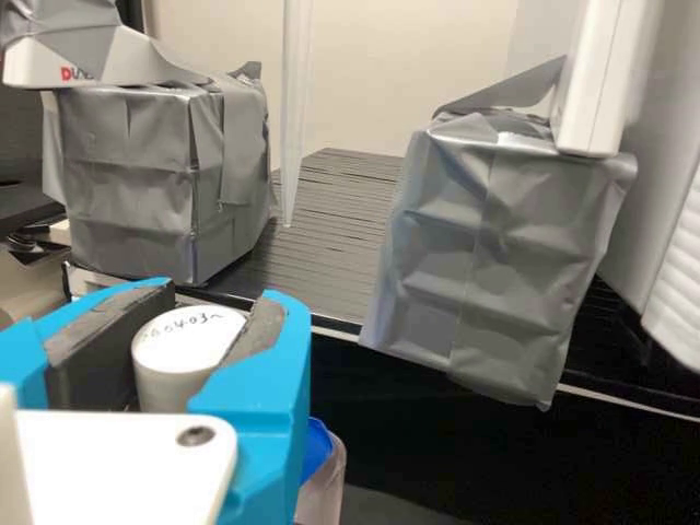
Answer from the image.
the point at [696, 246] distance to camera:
17.8 cm.
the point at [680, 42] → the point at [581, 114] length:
7.7 cm.
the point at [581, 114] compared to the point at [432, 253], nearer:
The point at [581, 114].
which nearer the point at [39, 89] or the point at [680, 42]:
The point at [680, 42].
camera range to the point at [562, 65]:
22.6 cm.
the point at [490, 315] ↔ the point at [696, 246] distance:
7.9 cm.
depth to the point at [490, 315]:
21.4 cm.
